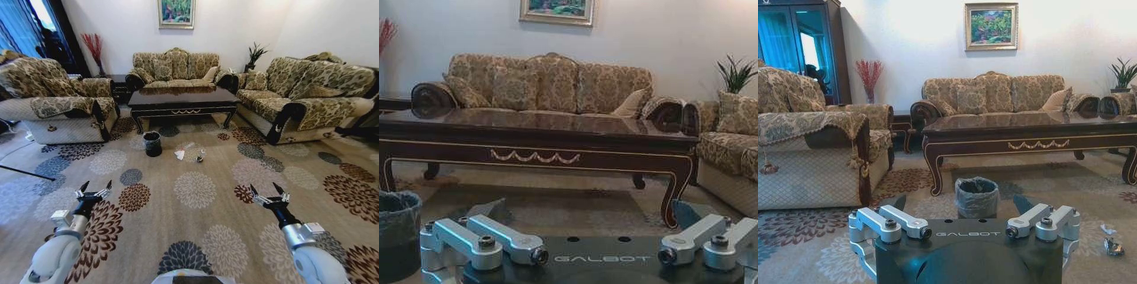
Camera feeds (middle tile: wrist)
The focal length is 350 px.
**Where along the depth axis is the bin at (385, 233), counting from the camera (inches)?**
48.8in

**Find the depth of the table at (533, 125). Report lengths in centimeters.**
189.7cm

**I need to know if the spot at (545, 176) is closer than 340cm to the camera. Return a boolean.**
true

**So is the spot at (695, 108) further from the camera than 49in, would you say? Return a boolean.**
true

